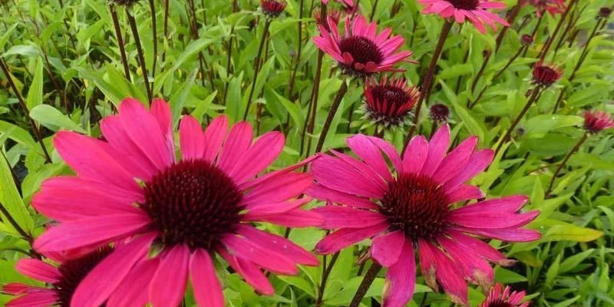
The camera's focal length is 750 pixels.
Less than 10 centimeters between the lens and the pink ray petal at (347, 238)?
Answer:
no
